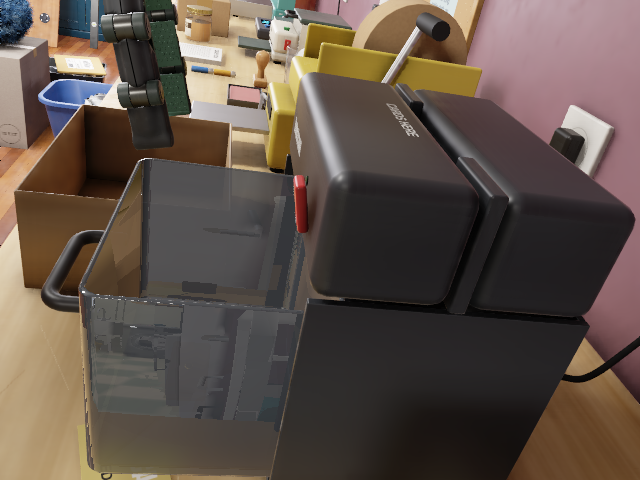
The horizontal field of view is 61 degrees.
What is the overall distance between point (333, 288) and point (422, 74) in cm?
58.4

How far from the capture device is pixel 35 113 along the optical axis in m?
2.604

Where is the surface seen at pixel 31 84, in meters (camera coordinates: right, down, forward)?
(-1.340, -0.722, 2.514)

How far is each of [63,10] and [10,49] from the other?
2297 millimetres

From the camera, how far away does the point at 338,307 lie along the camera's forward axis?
0.901 ft

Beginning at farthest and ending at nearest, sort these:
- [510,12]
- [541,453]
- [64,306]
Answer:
[510,12] > [541,453] > [64,306]

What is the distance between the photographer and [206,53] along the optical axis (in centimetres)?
136.3

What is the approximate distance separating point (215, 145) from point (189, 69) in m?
0.636

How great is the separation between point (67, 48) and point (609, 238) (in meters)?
4.650

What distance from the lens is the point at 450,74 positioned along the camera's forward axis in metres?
0.777

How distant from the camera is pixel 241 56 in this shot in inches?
57.33

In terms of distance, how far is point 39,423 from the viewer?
1.246 ft

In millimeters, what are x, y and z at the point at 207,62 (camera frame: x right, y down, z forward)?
(-274, -432, 1318)

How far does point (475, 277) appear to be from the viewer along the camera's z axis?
10.78 inches

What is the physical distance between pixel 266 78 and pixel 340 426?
104.8cm

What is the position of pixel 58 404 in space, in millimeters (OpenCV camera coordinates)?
(-191, 120, 396)

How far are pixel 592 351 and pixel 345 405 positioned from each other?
14.97 inches

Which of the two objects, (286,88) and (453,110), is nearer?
(453,110)

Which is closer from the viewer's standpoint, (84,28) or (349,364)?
(349,364)

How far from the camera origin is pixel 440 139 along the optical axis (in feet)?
1.133

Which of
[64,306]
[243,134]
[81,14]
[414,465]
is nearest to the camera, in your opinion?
[64,306]

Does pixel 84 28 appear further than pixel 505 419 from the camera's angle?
Yes

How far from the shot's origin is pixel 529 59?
30.54 inches
